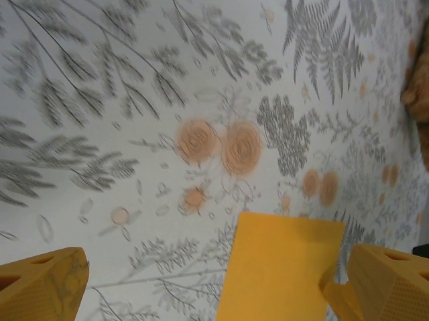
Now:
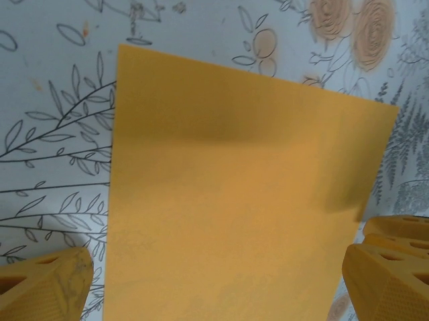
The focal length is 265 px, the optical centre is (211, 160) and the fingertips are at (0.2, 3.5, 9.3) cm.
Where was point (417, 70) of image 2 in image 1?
[352, 202]
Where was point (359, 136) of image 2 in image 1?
[325, 241]
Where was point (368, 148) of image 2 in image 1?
[330, 247]
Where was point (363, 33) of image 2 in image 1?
[324, 190]
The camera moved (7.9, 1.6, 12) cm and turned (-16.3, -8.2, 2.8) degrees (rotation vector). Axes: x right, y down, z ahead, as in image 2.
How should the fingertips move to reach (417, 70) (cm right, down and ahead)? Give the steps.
In image 1: (352, 202)
Lens distortion: small
With the camera's turn undone = (352, 202) rotated by (16.3, 8.2, -2.8) degrees = (405, 118)
Disparity in y = 118 − 70 = 48 px
Pixels from centre = 118 − 160 = -42 px
Depth = (focal length × move down − pixels from centre × move ahead) / disparity = (265 × 1.6 − (-42) × 12) / 48 = (424 − (-504)) / 48 = 928 / 48 = 19.3 cm
Right of the camera ≈ 15.2 cm
Down from the camera ≈ -6.7 cm
Offset = (right, down, depth) − fingertips = (15.2, -6.7, 19.3) − (0.2, 3.5, 9.3) = (15.0, -10.2, 10.0) cm
Would closing now pinch that exact spot? no
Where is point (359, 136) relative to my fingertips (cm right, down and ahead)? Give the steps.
In image 1: (325, 241)
Lens distortion: small, but the parallax is too slight for a reliable depth
Estimated depth ≈ 17.0 cm
Right of the camera = (x − centre x) × depth / focal length = (359 − 211) × 17.0 / 265 = 9.5 cm
Down from the camera = (y − centre y) × depth / focal length = (136 − 160) × 17.0 / 265 = -1.5 cm
Offset = (right, down, depth) − fingertips = (9.5, -1.5, 17.0) − (0.2, 3.5, 9.3) = (9.3, -5.0, 7.7) cm
Would closing now pinch that exact spot? no
